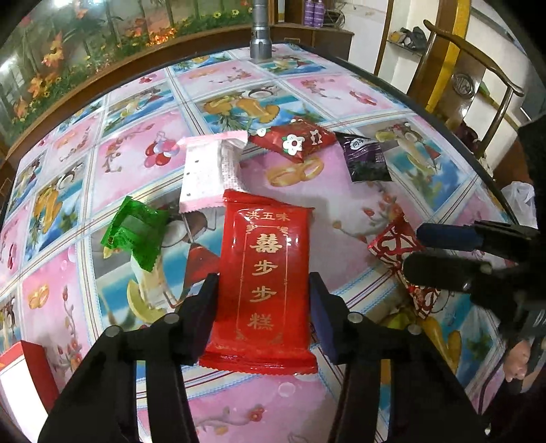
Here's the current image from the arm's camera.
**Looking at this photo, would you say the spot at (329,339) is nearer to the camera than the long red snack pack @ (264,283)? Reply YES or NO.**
YES.

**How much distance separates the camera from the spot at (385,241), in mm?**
123 mm.

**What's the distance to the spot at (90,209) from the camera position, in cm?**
15.7 cm.

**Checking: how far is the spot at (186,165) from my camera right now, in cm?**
15.0 cm.

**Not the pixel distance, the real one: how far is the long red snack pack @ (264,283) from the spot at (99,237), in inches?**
5.8 in.

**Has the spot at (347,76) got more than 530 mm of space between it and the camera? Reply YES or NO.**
NO.

